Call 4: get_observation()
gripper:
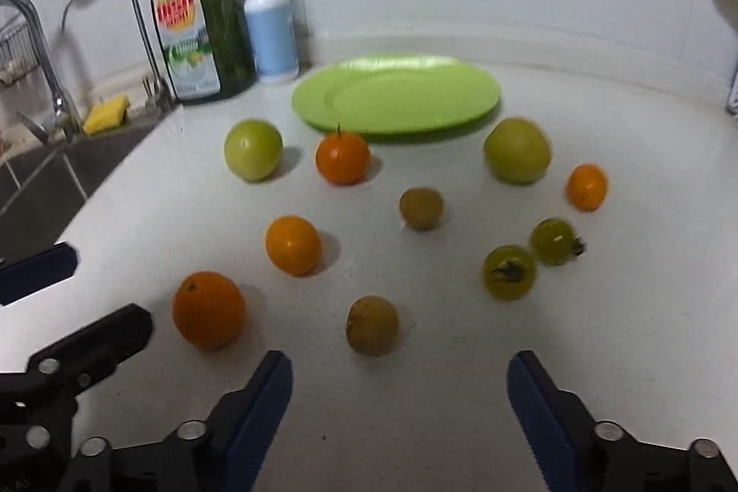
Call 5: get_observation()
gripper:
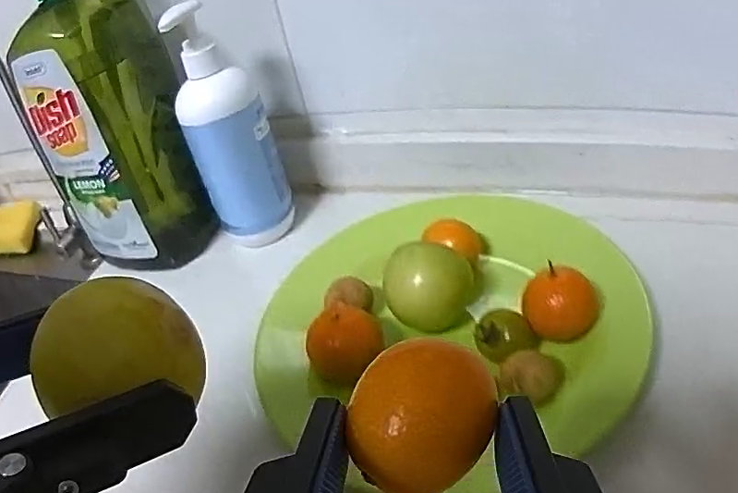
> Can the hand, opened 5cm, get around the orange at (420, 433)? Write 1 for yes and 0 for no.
1
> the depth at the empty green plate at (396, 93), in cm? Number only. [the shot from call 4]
38.6
